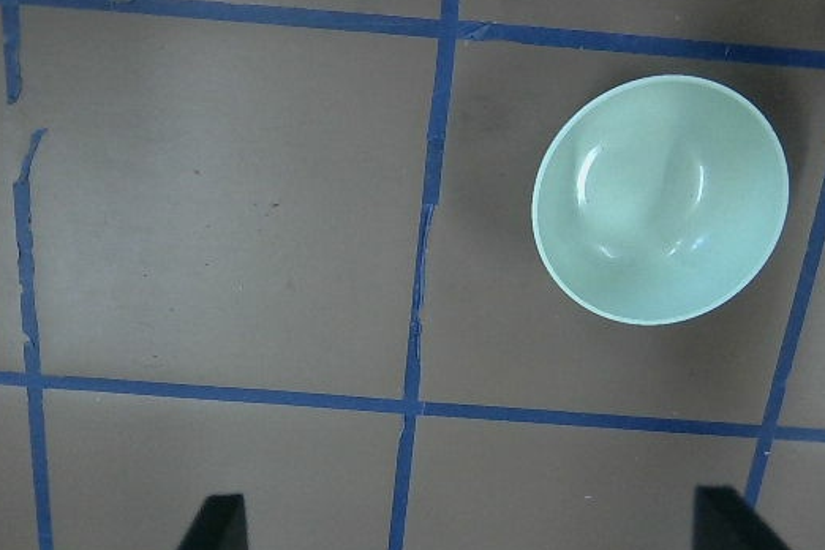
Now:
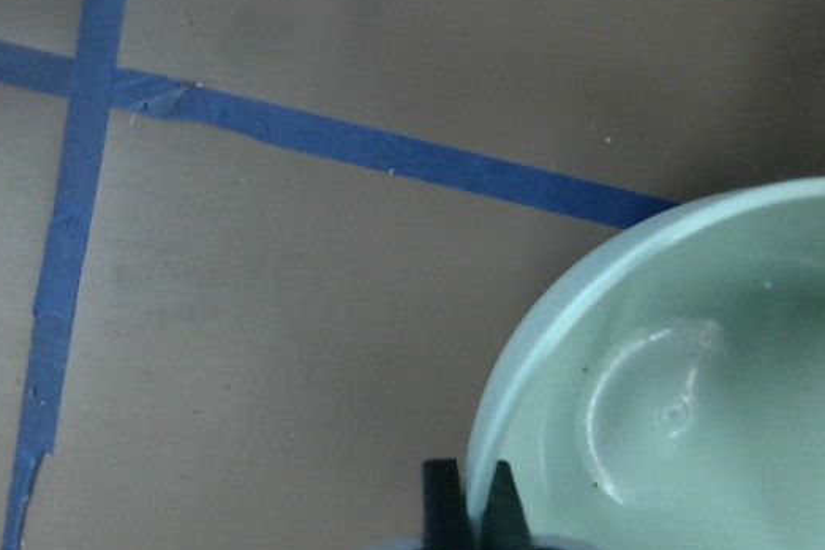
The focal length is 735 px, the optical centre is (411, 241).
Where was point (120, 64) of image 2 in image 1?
[460, 18]
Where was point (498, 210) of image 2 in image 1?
[631, 58]
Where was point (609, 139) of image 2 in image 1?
[678, 17]
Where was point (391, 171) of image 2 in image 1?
[581, 48]
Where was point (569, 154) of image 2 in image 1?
[661, 26]
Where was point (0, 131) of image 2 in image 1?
[409, 58]
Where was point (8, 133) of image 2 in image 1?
[413, 58]
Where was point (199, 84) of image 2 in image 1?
[495, 22]
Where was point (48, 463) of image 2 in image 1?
[437, 210]
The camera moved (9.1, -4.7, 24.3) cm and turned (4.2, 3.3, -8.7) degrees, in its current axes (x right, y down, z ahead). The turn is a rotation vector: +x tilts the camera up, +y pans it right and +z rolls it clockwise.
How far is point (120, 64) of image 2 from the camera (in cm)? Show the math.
In image 1: (460, 18)
Lens distortion: small
With the camera's turn undone = (460, 18) rotated by (-4.2, -3.3, 8.7) degrees = (446, 83)
Shift in x = 446 - 120 = 326 px
Pixels from centre = 446 - 411 = 35 px
Depth = (focal length * move right - pixels from centre * move ahead) / shift = (735 * 9.1 - 35 * 24.3) / 326 = (6688.5 - 850.5) / 326 = 5838 / 326 = 17.9 cm
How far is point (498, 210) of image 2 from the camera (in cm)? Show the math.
In image 1: (631, 58)
Lens distortion: small
With the camera's turn undone = (631, 58) rotated by (-4.2, -3.3, 8.7) degrees = (603, 148)
Shift in x = 603 - 498 = 105 px
Pixels from centre = 603 - 411 = 192 px
Depth = (focal length * move right - pixels from centre * move ahead) / shift = (735 * 9.1 - 192 * 24.3) / 105 = (6688.5 - 4665.6) / 105 = 2022.9 / 105 = 19.3 cm
